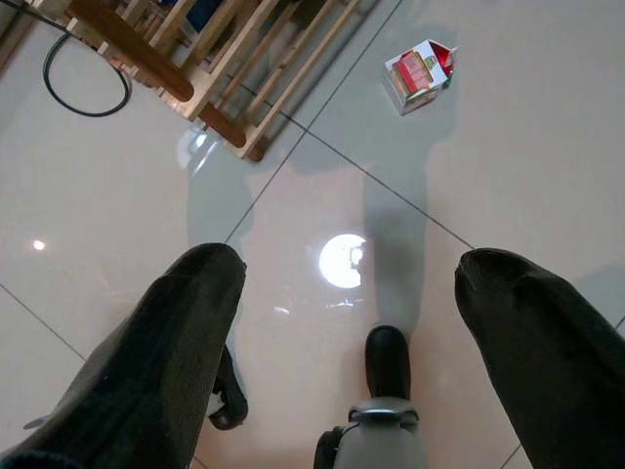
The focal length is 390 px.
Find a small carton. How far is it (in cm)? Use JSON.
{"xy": [420, 72], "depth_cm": 59.4}
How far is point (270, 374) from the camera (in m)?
0.68
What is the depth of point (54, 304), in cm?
73.4
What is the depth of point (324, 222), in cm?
67.6
